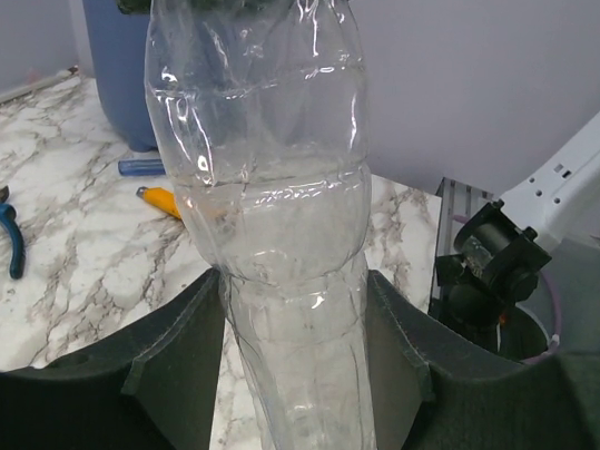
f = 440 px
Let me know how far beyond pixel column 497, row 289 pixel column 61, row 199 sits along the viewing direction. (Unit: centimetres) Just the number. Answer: 11.4
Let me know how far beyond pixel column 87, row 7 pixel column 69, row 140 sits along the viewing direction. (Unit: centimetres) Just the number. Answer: 9.8
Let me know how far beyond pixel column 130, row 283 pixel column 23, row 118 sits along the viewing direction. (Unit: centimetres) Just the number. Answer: 20.5
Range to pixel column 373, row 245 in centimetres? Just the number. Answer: 60.7
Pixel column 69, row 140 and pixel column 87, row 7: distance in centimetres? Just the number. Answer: 19.5
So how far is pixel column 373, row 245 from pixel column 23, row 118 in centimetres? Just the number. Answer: 56.8
